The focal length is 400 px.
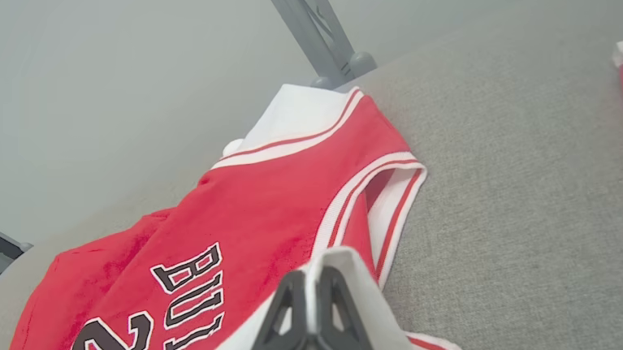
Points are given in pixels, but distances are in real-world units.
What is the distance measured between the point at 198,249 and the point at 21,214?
86.1 cm

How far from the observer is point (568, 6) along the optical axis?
290mm

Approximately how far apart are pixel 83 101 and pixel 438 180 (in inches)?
27.37

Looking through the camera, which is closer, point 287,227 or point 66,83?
point 287,227

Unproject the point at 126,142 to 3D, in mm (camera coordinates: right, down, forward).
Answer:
(-359, -62, 775)

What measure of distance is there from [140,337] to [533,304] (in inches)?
9.60

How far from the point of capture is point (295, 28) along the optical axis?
628 mm

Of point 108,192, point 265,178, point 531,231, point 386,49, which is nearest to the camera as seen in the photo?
point 531,231

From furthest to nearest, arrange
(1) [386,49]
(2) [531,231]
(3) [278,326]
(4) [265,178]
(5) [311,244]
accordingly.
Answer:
(1) [386,49] → (4) [265,178] → (5) [311,244] → (2) [531,231] → (3) [278,326]

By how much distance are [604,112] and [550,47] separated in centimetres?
7.7

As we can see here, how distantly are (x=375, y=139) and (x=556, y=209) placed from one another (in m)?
0.112

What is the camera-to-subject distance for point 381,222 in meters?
0.226

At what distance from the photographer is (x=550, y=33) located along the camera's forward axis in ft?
0.904

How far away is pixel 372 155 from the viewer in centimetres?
25.1

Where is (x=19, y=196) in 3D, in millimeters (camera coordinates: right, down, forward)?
(-656, 47, 873)

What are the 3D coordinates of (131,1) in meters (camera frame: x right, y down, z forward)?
(-0.265, -0.254, 0.601)

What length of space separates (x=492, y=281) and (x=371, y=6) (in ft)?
1.723

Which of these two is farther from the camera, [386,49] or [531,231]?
[386,49]

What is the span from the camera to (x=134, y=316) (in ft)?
0.918

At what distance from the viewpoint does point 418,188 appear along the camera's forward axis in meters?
0.232

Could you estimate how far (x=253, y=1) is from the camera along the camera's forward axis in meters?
0.601

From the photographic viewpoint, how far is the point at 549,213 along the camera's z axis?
0.181m
